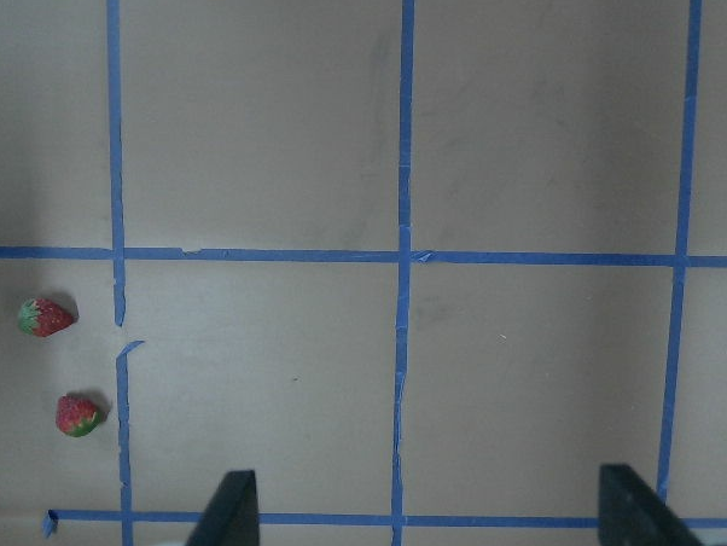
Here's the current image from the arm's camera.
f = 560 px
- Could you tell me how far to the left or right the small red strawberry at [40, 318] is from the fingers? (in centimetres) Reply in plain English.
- Compared with the fingertips, the small red strawberry at [40, 318] sits off to the side by 29.5 cm left.
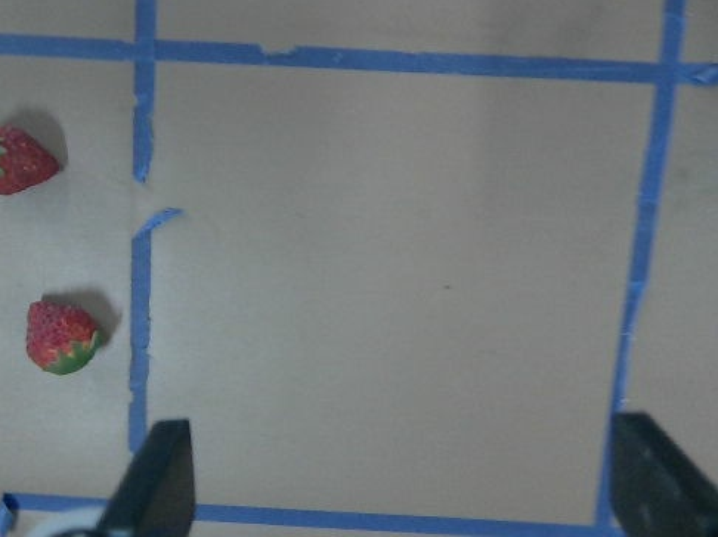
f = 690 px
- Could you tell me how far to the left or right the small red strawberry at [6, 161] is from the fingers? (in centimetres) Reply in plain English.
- Compared with the fingertips, the small red strawberry at [6, 161] sits off to the side by 16.4 cm left.
